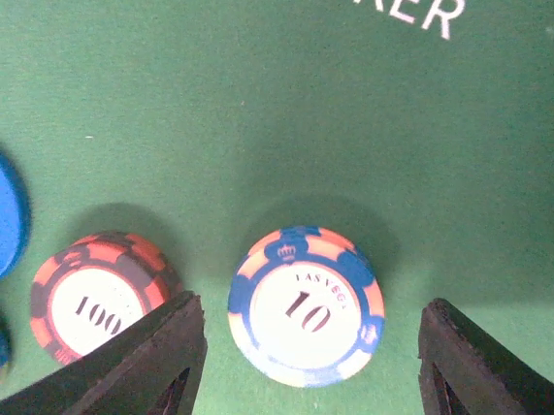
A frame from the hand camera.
Question: Compared to the blue-and-white chip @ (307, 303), does the blue disc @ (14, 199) lie to the left or the right in this wrist-camera image?
Answer: left

Question: Image-space vertical direction of the blue-and-white chip relative to the blue disc: up or down?
Answer: down

